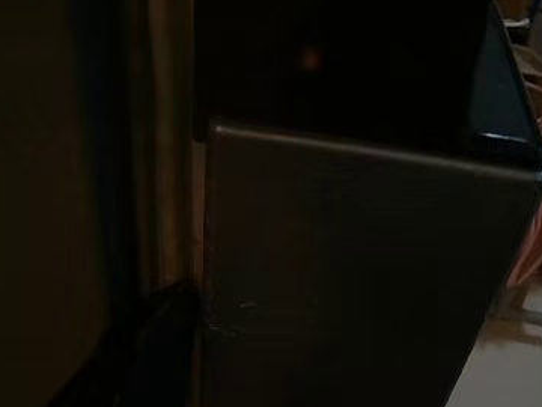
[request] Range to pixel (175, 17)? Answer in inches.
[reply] 3
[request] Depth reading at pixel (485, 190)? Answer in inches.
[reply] 3
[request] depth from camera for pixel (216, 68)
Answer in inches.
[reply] 3
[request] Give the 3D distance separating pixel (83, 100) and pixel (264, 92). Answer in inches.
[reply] 1
